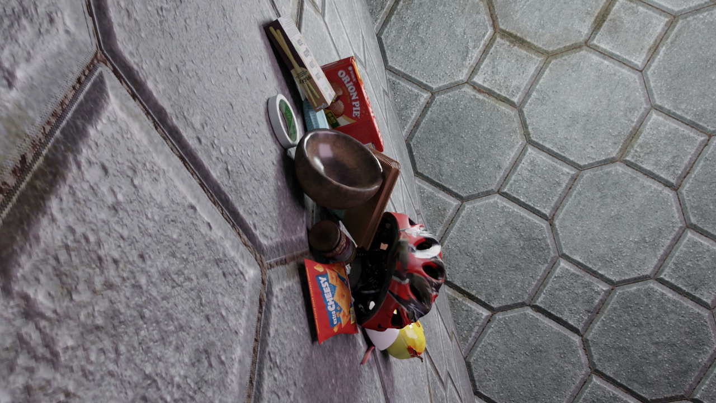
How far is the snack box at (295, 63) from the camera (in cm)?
102.6
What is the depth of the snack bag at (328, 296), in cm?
84.6
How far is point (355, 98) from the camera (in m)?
1.20
